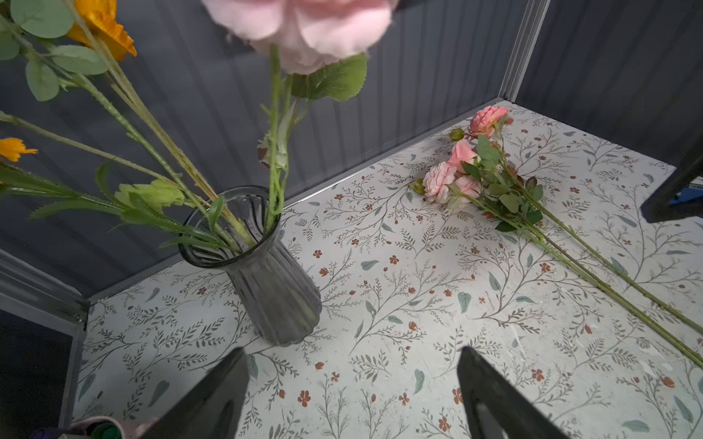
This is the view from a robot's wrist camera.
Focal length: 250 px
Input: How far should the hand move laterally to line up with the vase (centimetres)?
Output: 6.6 centimeters left
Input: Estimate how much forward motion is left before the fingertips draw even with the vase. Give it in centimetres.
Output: 16.2 centimeters
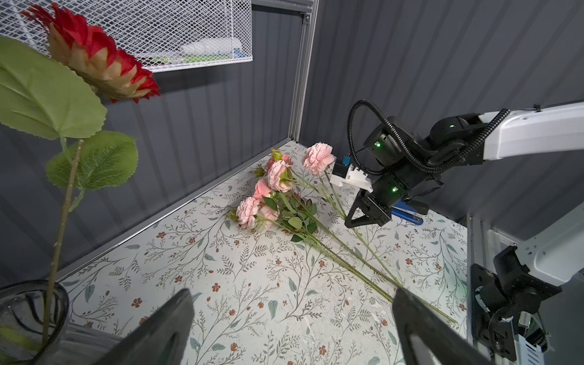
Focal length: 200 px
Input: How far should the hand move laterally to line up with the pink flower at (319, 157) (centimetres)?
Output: 6.1 centimeters right
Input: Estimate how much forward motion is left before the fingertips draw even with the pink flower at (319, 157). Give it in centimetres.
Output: 36.5 centimeters
